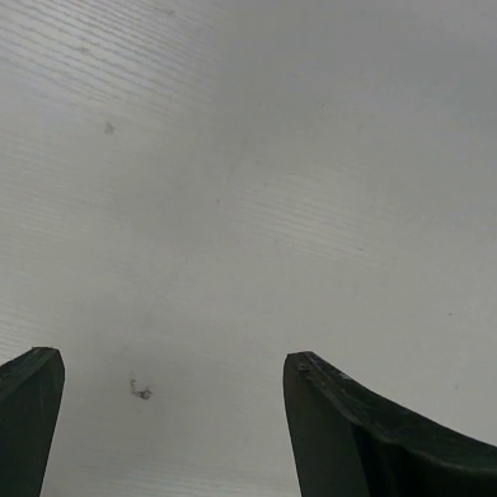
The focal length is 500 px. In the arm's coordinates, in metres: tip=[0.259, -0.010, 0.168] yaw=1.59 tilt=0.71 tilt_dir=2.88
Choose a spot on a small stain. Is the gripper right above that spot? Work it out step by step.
Small stain: pixel (145, 395)
Going straight down, the gripper lands at: (121, 279)
Gap right in the picture ≈ 0.014 m
Gap up in the picture ≈ -0.076 m
Picture right, in the arm's axes = (cos(yaw), sin(yaw)) = (cos(1.59), sin(1.59)) = (-0.019, 1.000)
Picture up, in the arm's axes = (-sin(yaw), cos(yaw)) = (-1.000, -0.019)
Move = gap right × picture right + gap up × picture up = 0.014 × (-0.019, 1.000) + (-0.076) × (-1.000, -0.019) = (0.076, 0.015) m
Target = tip + move = (0.259, -0.010) + (0.076, 0.015) = (0.335, 0.005) m
Length of the move = √(0.076² + 0.015²) = 0.077 m
Lined up (within 0.02 m)? 0.077 ≥ 0.02, so no
